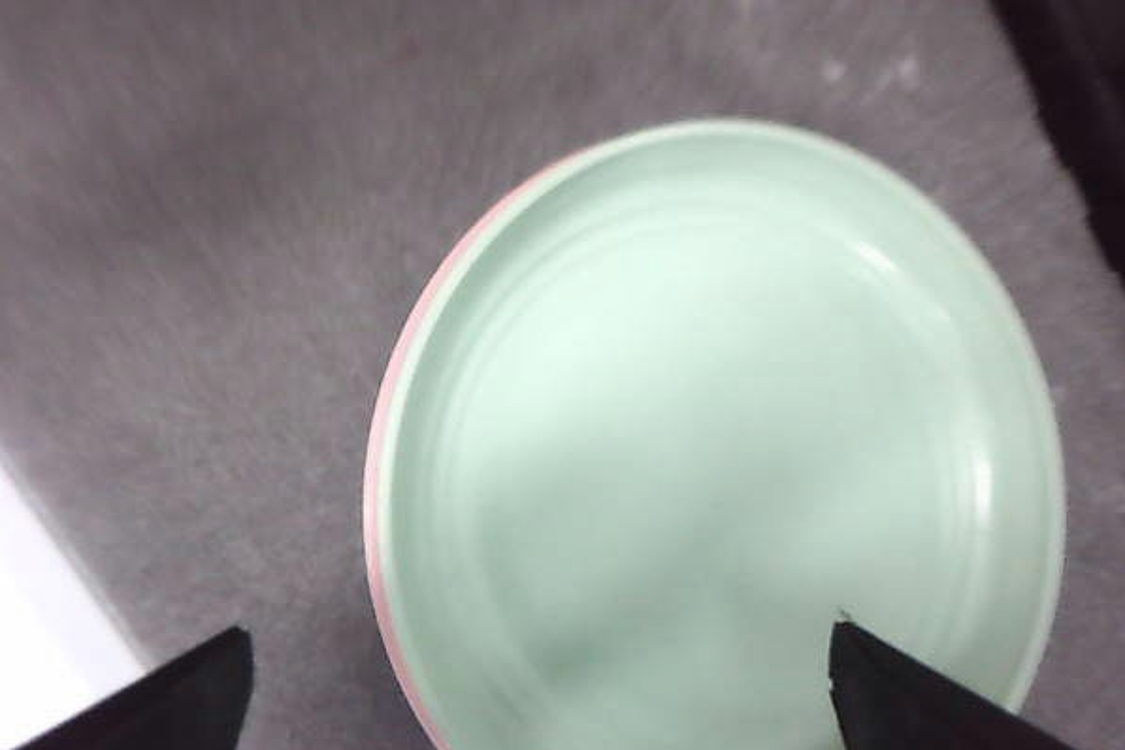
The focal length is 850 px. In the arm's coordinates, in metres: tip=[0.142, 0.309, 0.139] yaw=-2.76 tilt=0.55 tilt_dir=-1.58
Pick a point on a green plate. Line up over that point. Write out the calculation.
Green plate: pixel (713, 404)
Going straight down, the gripper lands at: (454, 613)
Gap right in the picture: about 0.075 m
Gap up in the picture: about 0.061 m
Picture right, in the arm's axes = (cos(yaw), sin(yaw)) = (cos(-2.76), sin(-2.76)) = (-0.928, -0.372)
Picture up, in the arm's axes = (-sin(yaw), cos(yaw)) = (0.372, -0.928)
Move = gap right * picture right + gap up * picture up = 0.075 * (-0.928, -0.372) + 0.061 * (0.372, -0.928) = (-0.047, -0.085) m
Target = tip + move = (0.142, 0.309) + (-0.047, -0.085) = (0.095, 0.224) m
Distance to move = sqrt((-0.047)^2 + (-0.085)^2) = 0.097 m
Already lined up (within 0.02 m)? 0.097 >= 0.02, so no
